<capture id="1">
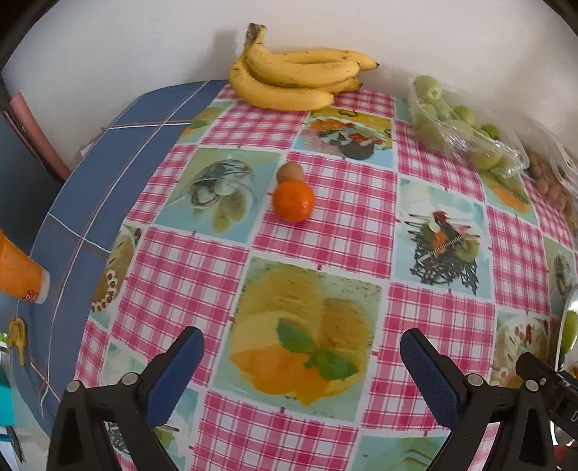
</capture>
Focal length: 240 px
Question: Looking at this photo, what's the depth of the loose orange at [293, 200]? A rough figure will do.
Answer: The loose orange at [293, 200] sits about 192 millimeters away.

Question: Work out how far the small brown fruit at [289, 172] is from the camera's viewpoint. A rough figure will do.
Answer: 214 millimeters or so.

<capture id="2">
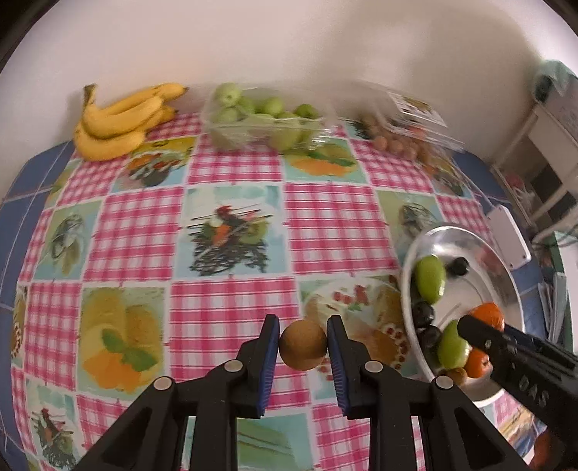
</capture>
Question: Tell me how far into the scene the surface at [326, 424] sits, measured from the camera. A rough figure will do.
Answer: 154 millimeters or so.

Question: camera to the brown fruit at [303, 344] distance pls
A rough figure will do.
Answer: Close to 105 millimeters.

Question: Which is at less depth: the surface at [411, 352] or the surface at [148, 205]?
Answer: The surface at [411, 352] is closer.

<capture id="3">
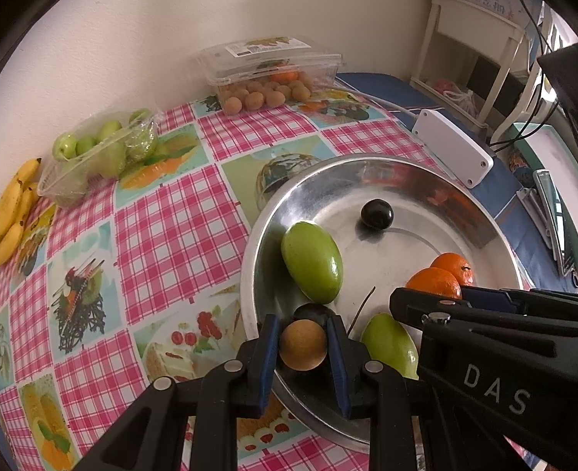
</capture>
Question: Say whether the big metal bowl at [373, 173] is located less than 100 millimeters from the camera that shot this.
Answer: Nope

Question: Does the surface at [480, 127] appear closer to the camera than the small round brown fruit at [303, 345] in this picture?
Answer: Nope

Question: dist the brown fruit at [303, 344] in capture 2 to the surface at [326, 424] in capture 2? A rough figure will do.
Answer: Close to 122 millimeters.

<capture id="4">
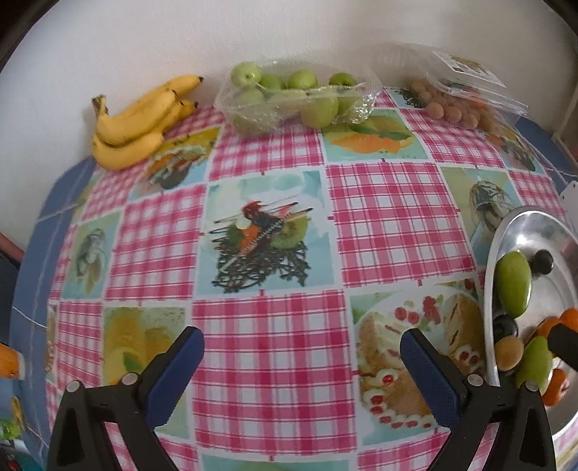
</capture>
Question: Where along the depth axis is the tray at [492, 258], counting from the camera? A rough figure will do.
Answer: Somewhere near 127 millimeters.

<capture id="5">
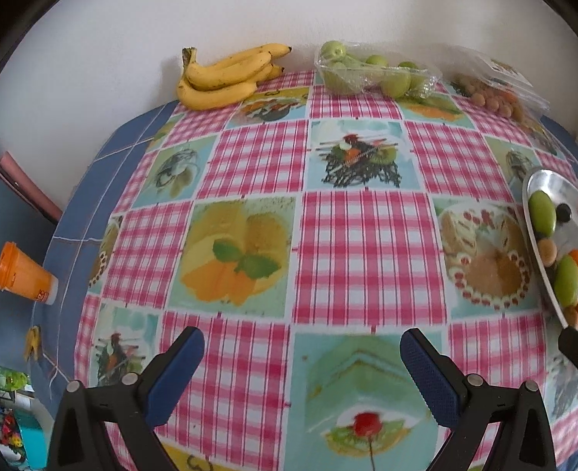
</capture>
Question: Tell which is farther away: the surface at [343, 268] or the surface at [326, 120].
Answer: Probably the surface at [326, 120].

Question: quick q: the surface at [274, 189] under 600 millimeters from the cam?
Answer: Yep

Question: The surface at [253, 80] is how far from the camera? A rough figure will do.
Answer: Roughly 346 millimeters from the viewpoint.

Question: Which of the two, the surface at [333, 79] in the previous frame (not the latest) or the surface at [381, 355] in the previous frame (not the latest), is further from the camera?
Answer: It's the surface at [333, 79] in the previous frame (not the latest).

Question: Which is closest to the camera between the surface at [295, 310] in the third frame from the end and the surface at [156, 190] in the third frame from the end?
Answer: The surface at [295, 310] in the third frame from the end is closest.

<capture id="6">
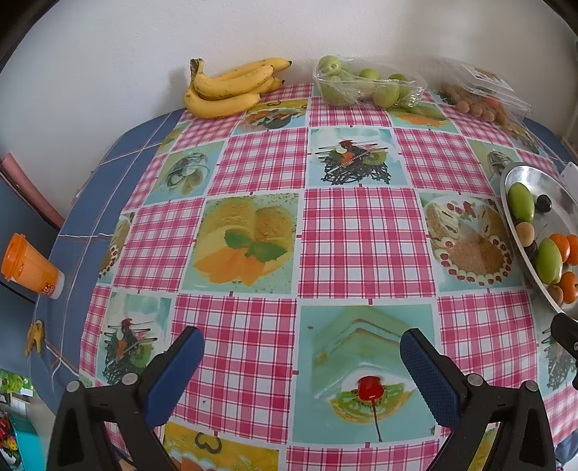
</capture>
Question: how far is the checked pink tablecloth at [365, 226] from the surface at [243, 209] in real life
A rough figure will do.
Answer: They're about 131 millimeters apart.

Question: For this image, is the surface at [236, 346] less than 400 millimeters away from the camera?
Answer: Yep

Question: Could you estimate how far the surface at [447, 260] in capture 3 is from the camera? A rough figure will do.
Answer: Around 143 millimeters.

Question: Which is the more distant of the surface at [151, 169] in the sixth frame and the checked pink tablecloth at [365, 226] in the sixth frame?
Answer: The surface at [151, 169] in the sixth frame is further.

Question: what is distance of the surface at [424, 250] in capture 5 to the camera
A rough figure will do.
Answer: The surface at [424, 250] in capture 5 sits about 174 millimeters away.

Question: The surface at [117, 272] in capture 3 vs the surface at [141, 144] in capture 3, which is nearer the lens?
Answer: The nearer one is the surface at [117, 272] in capture 3.

